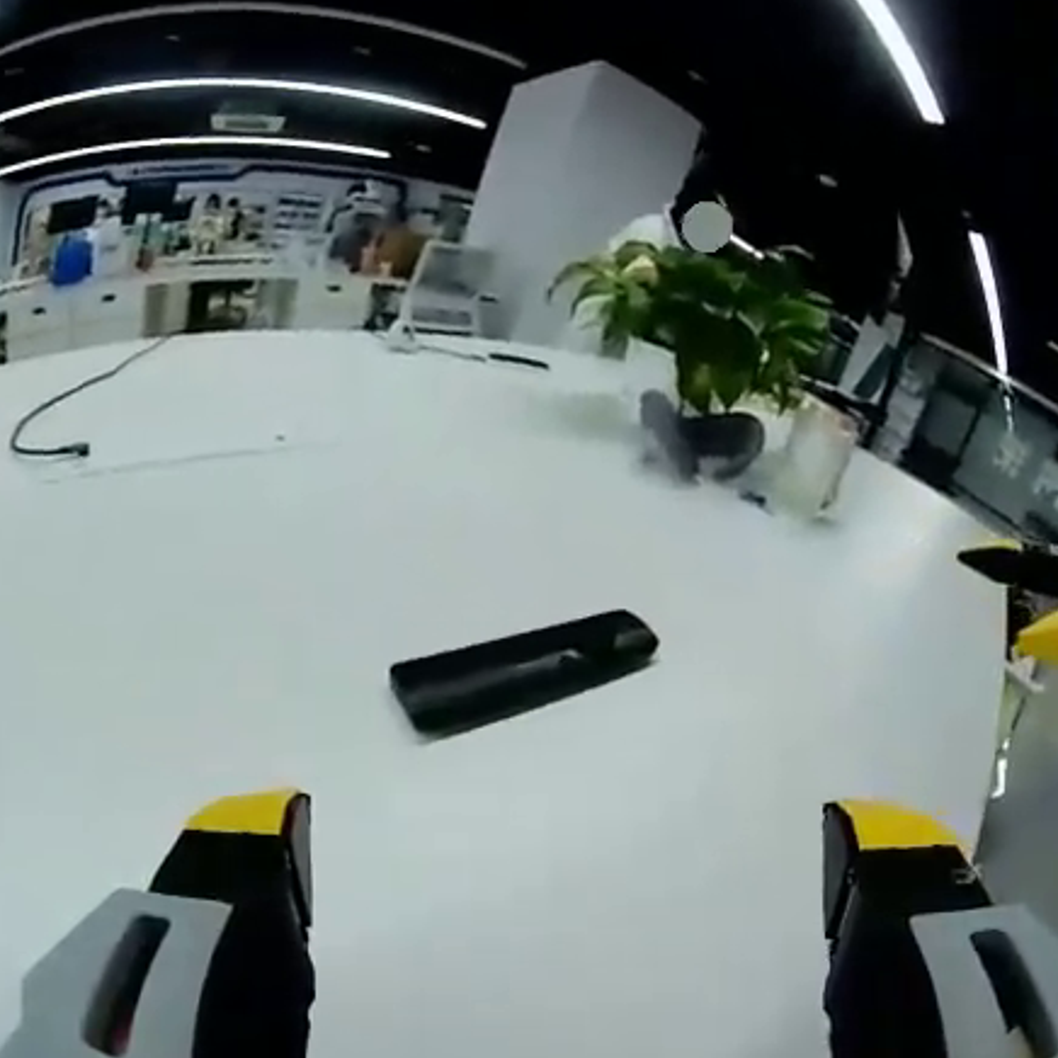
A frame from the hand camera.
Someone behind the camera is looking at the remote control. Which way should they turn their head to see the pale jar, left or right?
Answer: right
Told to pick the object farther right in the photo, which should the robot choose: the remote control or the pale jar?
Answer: the pale jar
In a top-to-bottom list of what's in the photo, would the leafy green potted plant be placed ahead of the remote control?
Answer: yes
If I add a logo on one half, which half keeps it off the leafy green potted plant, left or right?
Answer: left
